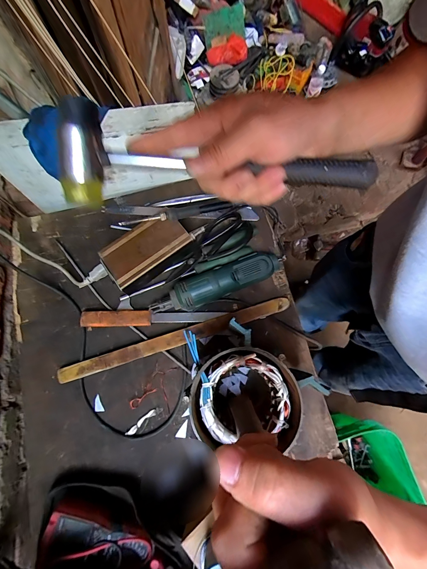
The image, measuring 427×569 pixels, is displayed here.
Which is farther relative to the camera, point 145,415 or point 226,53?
point 226,53

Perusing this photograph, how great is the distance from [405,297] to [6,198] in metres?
0.778

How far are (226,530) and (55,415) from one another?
39.9cm

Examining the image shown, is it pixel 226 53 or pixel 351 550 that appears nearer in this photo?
pixel 351 550

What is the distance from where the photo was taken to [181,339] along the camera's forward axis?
1.433 feet

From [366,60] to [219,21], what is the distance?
24.03 inches

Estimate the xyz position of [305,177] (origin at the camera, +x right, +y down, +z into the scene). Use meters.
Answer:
(0.084, -0.097, 0.244)

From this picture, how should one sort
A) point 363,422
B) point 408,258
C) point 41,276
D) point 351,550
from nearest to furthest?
point 351,550
point 408,258
point 41,276
point 363,422

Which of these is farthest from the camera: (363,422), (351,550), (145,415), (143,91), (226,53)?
(226,53)

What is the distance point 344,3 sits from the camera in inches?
42.84

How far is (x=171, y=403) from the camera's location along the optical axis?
0.420 meters

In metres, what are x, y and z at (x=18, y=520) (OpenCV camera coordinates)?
(-0.381, 0.461, 0.526)

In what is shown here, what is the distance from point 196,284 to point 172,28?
35.61 inches

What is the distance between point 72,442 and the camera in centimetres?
40.2

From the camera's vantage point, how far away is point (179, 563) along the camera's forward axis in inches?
12.00

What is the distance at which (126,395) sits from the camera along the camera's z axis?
42.7 cm

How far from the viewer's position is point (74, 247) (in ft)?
1.580

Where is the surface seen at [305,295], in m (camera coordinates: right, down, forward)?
(0.235, 0.028, 0.686)

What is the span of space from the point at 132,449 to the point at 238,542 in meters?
0.352

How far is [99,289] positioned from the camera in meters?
0.464

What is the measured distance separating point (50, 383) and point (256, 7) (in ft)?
4.411

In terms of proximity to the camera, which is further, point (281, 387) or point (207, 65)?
point (207, 65)

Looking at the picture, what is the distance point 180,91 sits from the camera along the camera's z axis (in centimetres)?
111.9
